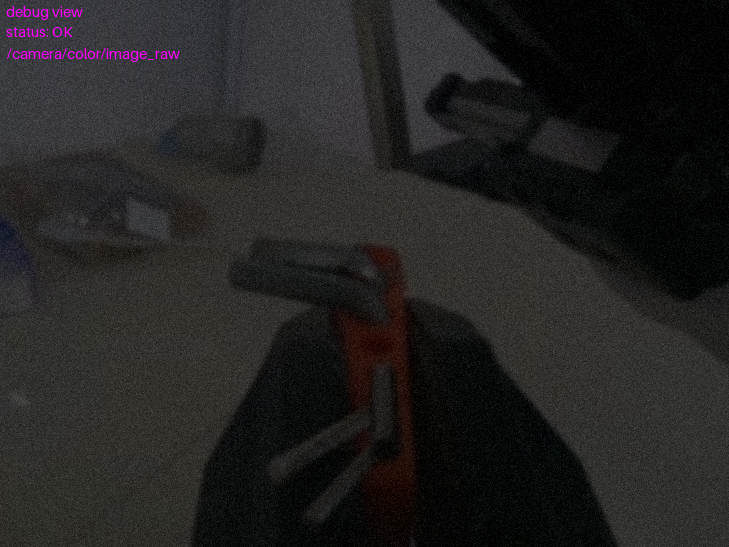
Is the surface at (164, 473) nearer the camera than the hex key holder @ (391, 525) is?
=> No
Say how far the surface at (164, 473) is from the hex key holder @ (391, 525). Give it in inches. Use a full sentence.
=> The real-world distance between the surface at (164, 473) and the hex key holder @ (391, 525) is approximately 10.9 inches.
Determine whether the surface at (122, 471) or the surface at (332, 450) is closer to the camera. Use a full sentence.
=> Looking at the surface at (122, 471) and the surface at (332, 450), what sits nearer the lens is the surface at (332, 450).
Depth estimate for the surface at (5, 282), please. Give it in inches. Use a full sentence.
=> The range from the camera to the surface at (5, 282) is 15.5 inches.
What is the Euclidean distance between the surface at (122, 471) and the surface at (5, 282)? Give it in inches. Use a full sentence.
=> The direct distance between the surface at (122, 471) and the surface at (5, 282) works out to 6.6 inches.
